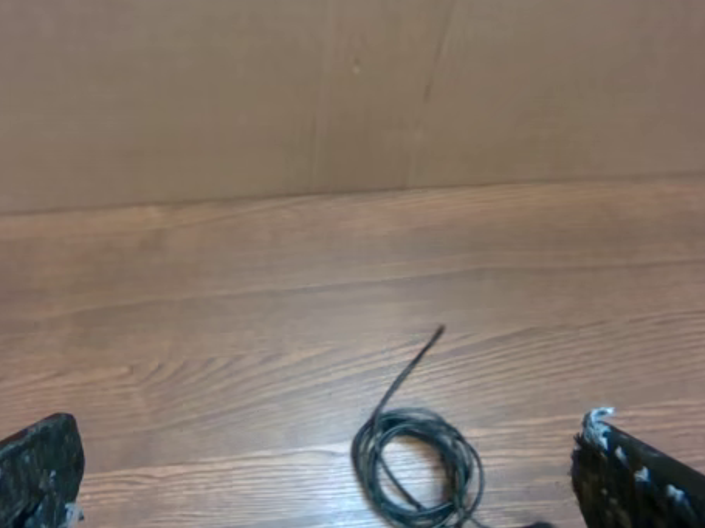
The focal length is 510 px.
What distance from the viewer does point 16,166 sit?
651mm

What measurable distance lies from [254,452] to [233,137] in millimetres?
402

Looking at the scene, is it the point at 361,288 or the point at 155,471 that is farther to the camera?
the point at 361,288

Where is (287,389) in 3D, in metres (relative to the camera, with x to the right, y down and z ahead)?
(-0.080, 0.154, 0.616)

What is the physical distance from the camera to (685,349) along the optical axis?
0.701 meters

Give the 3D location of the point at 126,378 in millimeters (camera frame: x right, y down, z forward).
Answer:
(-276, 140, 602)

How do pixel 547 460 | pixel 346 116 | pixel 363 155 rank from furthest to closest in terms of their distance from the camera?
pixel 363 155 → pixel 346 116 → pixel 547 460

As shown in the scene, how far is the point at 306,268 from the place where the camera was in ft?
2.341

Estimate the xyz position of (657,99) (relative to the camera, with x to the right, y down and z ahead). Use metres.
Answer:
(0.437, -0.235, 0.733)

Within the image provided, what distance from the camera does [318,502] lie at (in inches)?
21.65

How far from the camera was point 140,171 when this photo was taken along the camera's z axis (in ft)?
2.274

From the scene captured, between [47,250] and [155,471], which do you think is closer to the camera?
[155,471]

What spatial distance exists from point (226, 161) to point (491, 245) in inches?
16.09

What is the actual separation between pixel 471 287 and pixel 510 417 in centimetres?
18.6

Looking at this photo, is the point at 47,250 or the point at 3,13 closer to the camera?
the point at 3,13

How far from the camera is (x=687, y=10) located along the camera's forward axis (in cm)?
61.7

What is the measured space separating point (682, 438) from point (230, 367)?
1.858 feet

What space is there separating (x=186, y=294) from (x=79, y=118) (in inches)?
10.13

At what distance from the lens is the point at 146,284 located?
0.675m

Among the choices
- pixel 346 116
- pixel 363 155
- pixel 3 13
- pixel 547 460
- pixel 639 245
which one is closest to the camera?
pixel 3 13

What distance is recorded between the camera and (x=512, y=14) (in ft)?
1.921

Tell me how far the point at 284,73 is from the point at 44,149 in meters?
0.330

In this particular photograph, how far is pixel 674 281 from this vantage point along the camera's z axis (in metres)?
0.762
